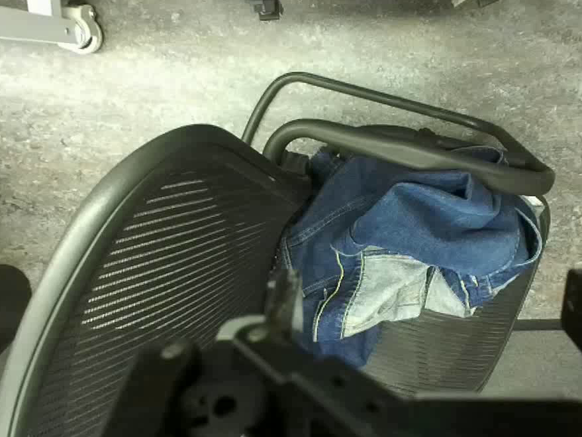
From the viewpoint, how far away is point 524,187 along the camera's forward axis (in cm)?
57.5

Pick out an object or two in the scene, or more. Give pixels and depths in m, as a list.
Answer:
- denim jacket (433,214): 0.560 m
- backrest (189,248): 0.466 m

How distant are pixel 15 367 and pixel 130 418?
0.335 metres

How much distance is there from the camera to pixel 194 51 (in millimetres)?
1198

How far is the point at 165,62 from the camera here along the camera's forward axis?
47.78 inches

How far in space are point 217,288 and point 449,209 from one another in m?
0.282

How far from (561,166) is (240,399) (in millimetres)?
1281

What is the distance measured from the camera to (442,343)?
97.6 centimetres

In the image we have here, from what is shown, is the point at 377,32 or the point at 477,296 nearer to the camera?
the point at 477,296

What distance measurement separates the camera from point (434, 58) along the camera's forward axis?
1136 mm

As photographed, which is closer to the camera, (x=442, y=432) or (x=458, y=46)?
(x=442, y=432)

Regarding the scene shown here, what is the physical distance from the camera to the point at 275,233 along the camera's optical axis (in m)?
0.687

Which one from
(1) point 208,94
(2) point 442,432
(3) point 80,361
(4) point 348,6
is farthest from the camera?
(1) point 208,94

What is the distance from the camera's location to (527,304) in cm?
130.4

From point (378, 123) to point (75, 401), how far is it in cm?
96.2

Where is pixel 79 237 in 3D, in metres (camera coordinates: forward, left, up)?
(0.350, 0.145, -0.013)

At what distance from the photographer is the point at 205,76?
1.215 metres

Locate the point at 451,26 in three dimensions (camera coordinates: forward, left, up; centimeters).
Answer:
(111.0, -37.6, 45.0)
